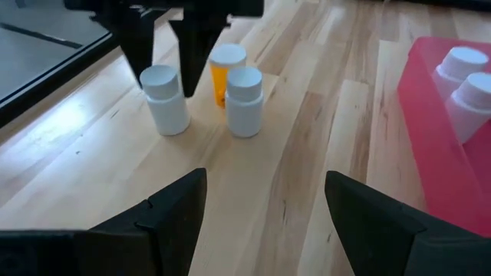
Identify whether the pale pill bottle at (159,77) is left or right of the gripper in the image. left
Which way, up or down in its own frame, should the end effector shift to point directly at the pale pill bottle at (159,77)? up
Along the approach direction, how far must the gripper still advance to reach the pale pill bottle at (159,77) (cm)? 15.1
